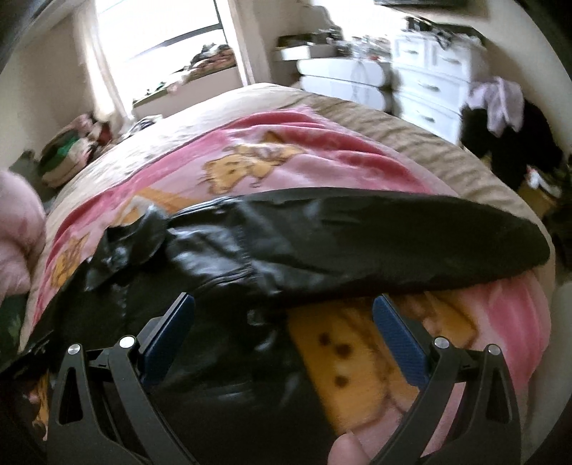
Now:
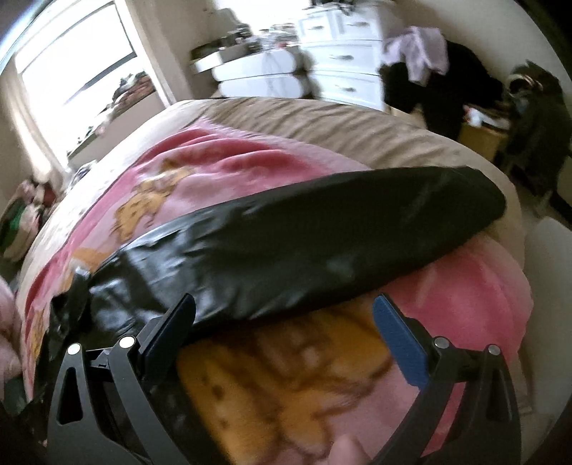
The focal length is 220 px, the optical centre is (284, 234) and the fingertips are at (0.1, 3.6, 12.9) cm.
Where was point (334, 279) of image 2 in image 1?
[444, 272]
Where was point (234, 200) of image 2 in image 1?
[362, 190]
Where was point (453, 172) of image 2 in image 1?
[522, 221]
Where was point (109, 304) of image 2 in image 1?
[201, 249]
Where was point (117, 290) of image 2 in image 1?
[215, 237]
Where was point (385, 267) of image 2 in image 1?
[475, 272]
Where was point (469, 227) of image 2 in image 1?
[524, 264]
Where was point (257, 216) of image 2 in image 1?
[389, 209]
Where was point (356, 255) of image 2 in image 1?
[459, 260]
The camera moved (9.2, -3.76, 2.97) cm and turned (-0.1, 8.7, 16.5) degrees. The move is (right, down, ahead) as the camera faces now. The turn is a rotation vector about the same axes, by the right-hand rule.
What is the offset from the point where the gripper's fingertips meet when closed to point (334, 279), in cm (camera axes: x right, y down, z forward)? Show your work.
Same point in image 1: (444, 272)
Lens distortion: too large to triangulate
Estimated depth ≈ 15.1 cm
Right of the camera = (x − centre x) × depth ÷ focal length = (334 − 284) × 15.1 ÷ 220 = 3.4 cm
Down from the camera = (y − centre y) × depth ÷ focal length = (279 − 234) × 15.1 ÷ 220 = 3.1 cm
From the fingertips = (right, down, depth) − fingertips = (3.4, 3.1, 15.1) − (0.1, 3.6, 12.9) = (3.3, -0.5, 2.2) cm
Would closing now pinch that exact spot? no
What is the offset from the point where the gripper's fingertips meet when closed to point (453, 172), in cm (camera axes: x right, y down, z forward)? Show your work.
Same point in image 1: (522, 221)
Lens distortion: too large to triangulate
Estimated depth ≈ 17.0 cm
Right of the camera ≈ 17.5 cm
Down from the camera ≈ -6.4 cm
From the fingertips = (right, down, depth) − fingertips = (17.5, -6.4, 17.0) − (0.1, 3.6, 12.9) = (17.4, -10.0, 4.1) cm
Would closing now pinch that exact spot? no
